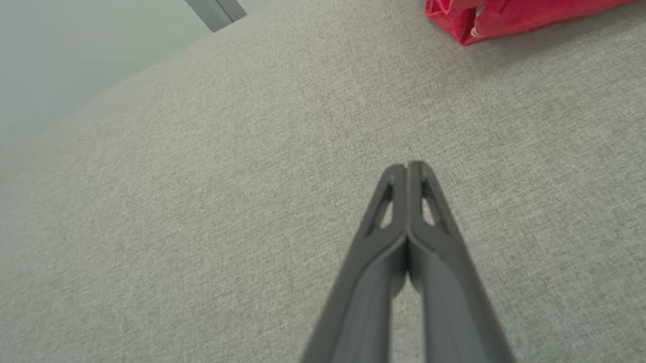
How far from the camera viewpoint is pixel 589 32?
0.553 feet

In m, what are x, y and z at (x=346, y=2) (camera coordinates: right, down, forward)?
(0.017, -0.133, 0.290)

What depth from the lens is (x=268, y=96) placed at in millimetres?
270

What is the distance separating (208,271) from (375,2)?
19.7cm

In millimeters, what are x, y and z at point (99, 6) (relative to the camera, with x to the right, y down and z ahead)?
(-343, -271, 654)

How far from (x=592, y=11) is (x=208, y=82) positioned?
10.72 inches

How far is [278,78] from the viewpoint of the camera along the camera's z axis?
275mm

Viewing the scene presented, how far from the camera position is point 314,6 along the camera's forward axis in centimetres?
31.3

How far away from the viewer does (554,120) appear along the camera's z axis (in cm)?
15.7

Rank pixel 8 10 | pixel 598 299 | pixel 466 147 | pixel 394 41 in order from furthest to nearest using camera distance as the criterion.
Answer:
pixel 8 10 → pixel 394 41 → pixel 466 147 → pixel 598 299

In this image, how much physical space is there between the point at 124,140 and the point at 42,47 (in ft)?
1.574

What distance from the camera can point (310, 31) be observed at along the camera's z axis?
292 millimetres

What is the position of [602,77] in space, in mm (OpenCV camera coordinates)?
(121, -45, 155)

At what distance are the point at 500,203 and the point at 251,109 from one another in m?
0.176

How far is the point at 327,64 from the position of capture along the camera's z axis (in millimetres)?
256

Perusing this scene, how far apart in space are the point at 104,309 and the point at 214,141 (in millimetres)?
109

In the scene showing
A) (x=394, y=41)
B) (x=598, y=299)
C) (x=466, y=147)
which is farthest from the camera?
(x=394, y=41)

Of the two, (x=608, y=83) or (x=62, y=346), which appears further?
(x=62, y=346)

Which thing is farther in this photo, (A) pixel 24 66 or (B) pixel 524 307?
(A) pixel 24 66

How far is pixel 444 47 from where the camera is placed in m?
0.209

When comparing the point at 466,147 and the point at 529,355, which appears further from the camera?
the point at 466,147

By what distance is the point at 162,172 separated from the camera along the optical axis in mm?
284

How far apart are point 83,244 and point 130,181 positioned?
47 mm
